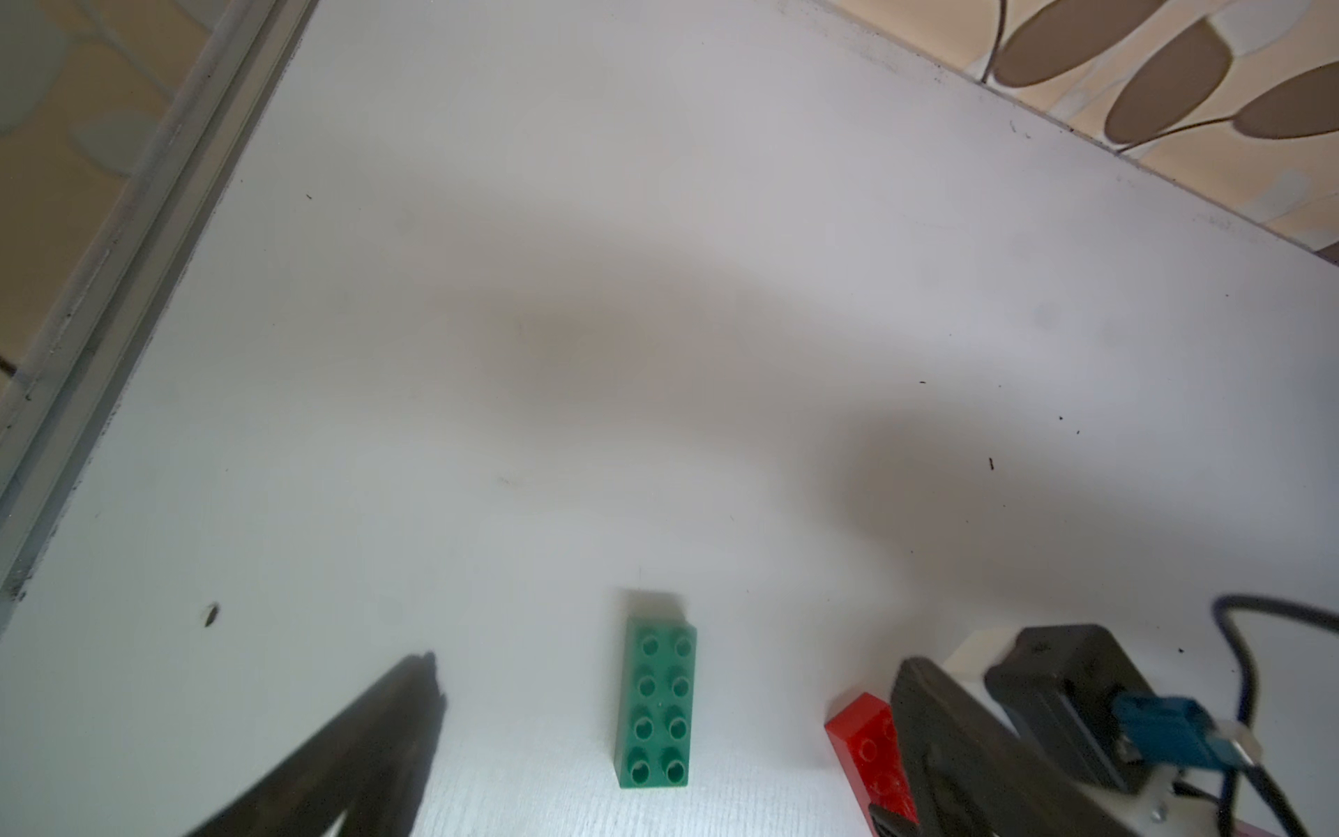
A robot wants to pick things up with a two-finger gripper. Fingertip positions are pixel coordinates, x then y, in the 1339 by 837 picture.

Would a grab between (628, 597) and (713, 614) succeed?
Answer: No

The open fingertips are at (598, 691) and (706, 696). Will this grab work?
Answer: Yes

